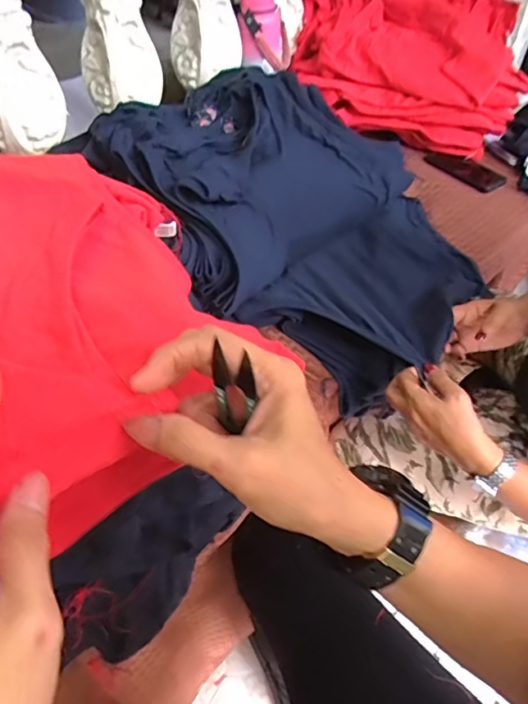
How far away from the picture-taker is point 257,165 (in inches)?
32.34

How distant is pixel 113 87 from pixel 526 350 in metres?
0.86

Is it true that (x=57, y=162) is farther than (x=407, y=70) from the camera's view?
No

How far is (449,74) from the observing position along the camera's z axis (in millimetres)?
1063

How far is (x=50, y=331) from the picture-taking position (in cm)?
33.7

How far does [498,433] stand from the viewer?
73.3 centimetres

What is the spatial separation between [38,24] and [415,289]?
2465 mm

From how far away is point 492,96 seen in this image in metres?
1.04

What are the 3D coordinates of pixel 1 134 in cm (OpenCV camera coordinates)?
(-42.1, -34.7, 81.8)

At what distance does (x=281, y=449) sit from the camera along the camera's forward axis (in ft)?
0.80

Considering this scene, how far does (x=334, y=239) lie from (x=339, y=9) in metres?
0.60

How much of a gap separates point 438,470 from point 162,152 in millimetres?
617

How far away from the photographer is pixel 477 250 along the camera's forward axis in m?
0.92

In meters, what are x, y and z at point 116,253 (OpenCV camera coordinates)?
(-0.116, -0.078, 0.401)

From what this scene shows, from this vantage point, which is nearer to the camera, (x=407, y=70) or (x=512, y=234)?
(x=512, y=234)

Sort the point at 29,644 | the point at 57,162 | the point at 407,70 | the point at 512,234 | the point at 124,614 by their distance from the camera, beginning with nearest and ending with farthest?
the point at 29,644 → the point at 124,614 → the point at 57,162 → the point at 512,234 → the point at 407,70

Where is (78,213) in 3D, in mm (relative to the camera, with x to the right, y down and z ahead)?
(-151, -112, 416)

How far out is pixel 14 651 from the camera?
18.3cm

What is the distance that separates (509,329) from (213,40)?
0.80 m

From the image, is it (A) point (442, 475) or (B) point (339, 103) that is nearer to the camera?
(A) point (442, 475)

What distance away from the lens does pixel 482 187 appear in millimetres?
1045

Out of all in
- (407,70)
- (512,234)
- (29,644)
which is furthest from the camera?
(407,70)

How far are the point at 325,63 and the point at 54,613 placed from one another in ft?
3.77
